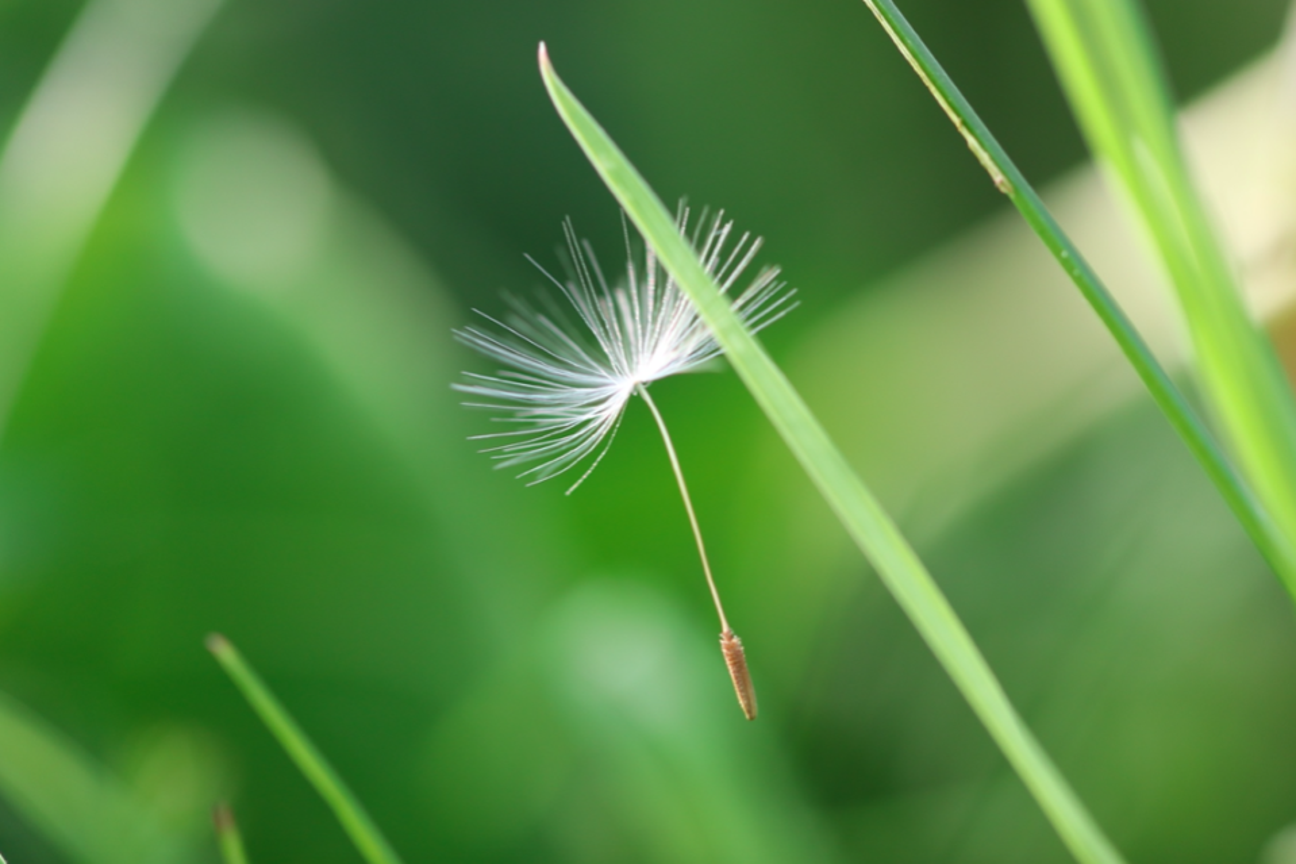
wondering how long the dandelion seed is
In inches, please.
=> roughly 0.8 in
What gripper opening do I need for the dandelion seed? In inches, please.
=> roughly 0.5 in
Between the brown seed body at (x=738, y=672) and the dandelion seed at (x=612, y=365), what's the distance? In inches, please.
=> roughly 0.8 in
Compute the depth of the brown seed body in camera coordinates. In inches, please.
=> roughly 2.2 in
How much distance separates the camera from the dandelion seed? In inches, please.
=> roughly 2.8 in
